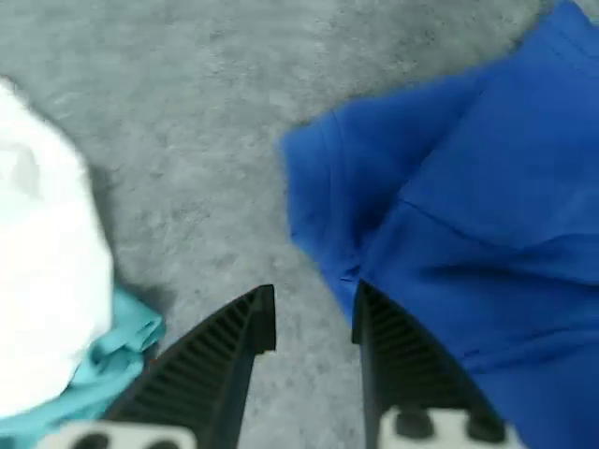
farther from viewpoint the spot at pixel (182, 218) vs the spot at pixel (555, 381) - The spot at pixel (182, 218)
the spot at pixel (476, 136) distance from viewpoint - 18.4 cm
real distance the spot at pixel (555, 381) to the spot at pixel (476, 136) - 10.6 cm
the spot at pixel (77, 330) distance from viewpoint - 19.3 cm
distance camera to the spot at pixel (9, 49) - 23.4 cm
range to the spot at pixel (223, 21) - 21.7 cm
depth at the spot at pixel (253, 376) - 20.6 cm
